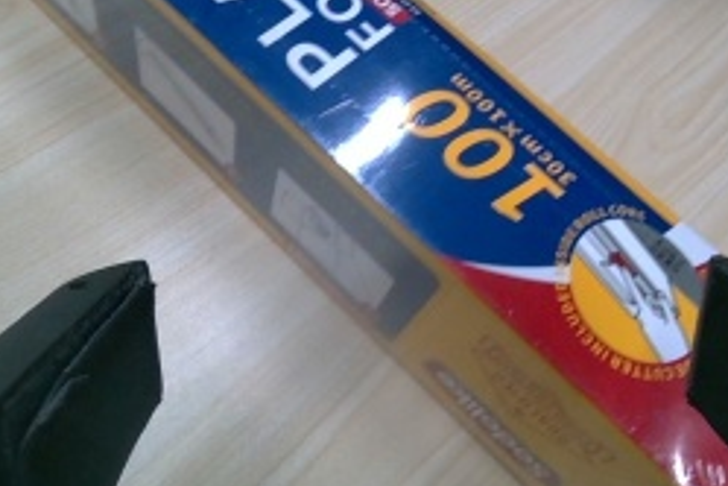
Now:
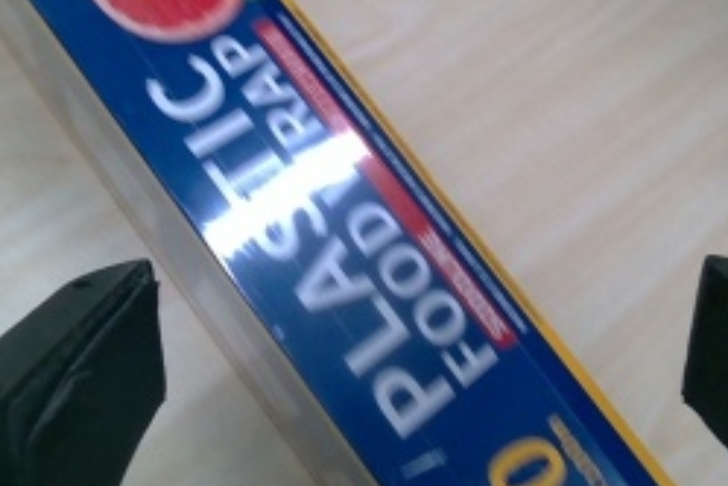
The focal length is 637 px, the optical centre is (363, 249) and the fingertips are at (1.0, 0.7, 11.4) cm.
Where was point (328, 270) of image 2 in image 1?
out of view
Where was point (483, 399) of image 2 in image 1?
[385, 60]
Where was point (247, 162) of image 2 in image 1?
out of view
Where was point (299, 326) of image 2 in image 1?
[213, 14]
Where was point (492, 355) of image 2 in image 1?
[390, 29]
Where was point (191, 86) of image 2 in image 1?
out of view
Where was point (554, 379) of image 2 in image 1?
[450, 48]
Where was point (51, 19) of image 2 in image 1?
out of view
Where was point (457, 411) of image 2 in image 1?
[360, 64]
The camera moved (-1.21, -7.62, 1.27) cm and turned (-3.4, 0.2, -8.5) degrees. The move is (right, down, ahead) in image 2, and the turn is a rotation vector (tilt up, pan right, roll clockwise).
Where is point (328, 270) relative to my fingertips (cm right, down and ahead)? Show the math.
Same point in image 1: out of view, so can't triangulate
Depth ≈ 12.2 cm
Right of the camera = (x − centre x) × depth ÷ focal length = (328 − 363) × 12.2 ÷ 637 = -0.7 cm
Down from the camera = (y − centre y) × depth ÷ focal length = (270 − 249) × 12.2 ÷ 637 = 0.4 cm
Offset = (right, down, depth) − fingertips = (-0.7, 0.4, 12.2) − (1.0, 0.7, 11.4) = (-1.7, -0.3, 0.8) cm
Would closing now pinch that exact spot? maybe
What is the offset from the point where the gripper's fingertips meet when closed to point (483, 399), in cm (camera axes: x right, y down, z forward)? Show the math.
Same point in image 1: (385, 60)
Lens distortion: small
Corrected for the turn = (385, 60) rotated by (3.4, -0.2, 8.5) degrees = (414, 24)
Disparity in y = 24 − 399 = -375 px
Pixels from centre = 24 − 249 = -225 px
Depth = (focal length × move down − pixels from centre × move ahead) ÷ disparity = (637 × (-7.62) − (-225) × 1.27) ÷ (-375) = (-4853.94 − (-285.75)) ÷ (-375) = -4568.19 ÷ (-375) = 12.2 cm
Right of the camera = (x − centre x) × depth ÷ focal length = (483 − 363) × 12.2 ÷ 637 = 2.3 cm
Down from the camera = (y − centre y) × depth ÷ focal length = (399 − 249) × 12.2 ÷ 637 = 2.9 cm
Offset = (right, down, depth) − fingertips = (2.3, 2.9, 12.2) − (1.0, 0.7, 11.4) = (1.3, 2.2, 0.8) cm
Would closing now pinch that exact spot? no
